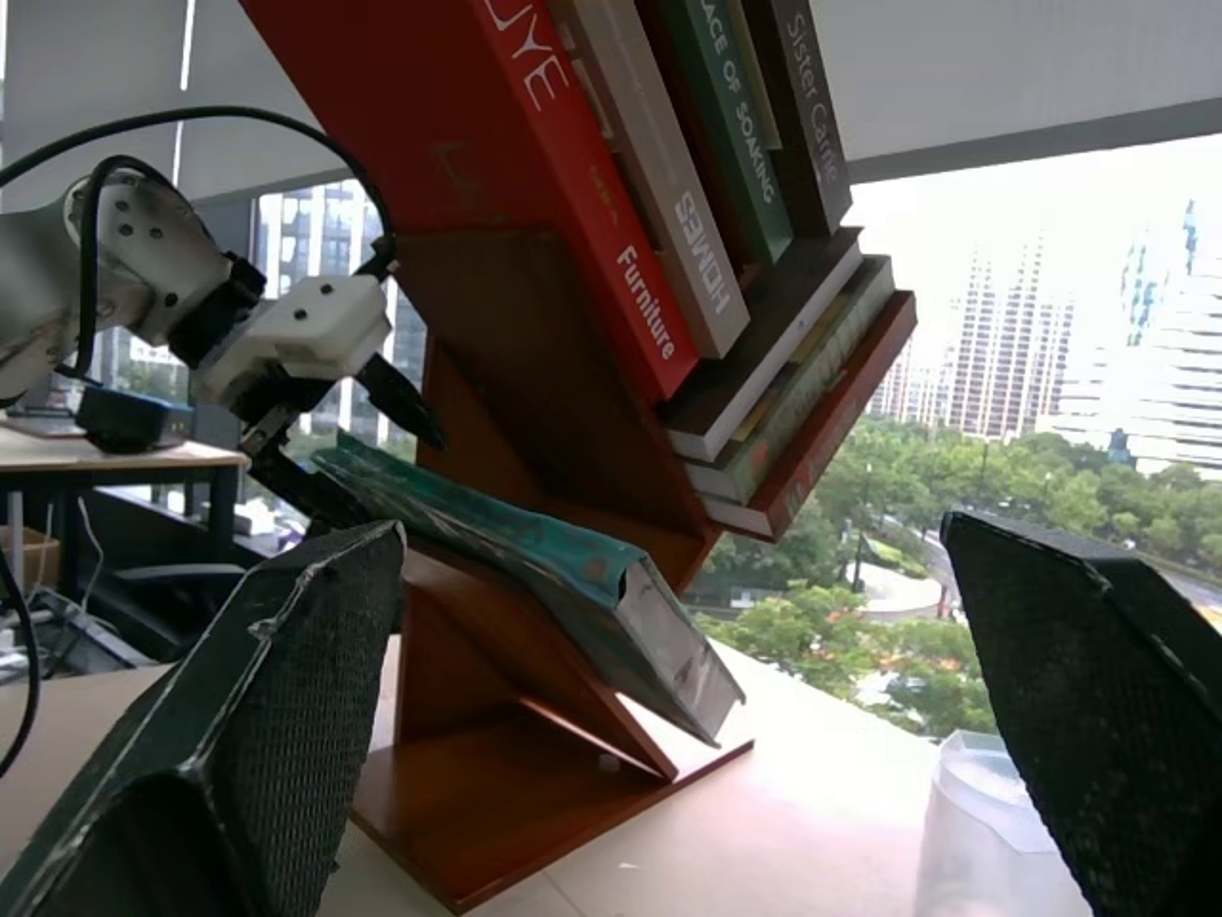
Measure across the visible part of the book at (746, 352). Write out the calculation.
Physical size ≈ 16.3 cm
Edge pixels: (675, 449), (836, 233)
Apparent size = √((836 − 675)² + (449 − 233)²) = 269 px
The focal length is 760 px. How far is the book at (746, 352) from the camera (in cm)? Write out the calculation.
Distance = focal length × physical size ÷ apparent size = 760 × 16.3 ÷ 269 = 46.1 cm
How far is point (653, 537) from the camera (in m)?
0.498
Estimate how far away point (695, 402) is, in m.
0.418
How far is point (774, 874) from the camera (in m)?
0.396
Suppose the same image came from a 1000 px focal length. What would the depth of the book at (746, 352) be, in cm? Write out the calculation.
Distance = focal length × physical size ÷ apparent size = 1000 × 16.3 ÷ 269 = 60.6 cm
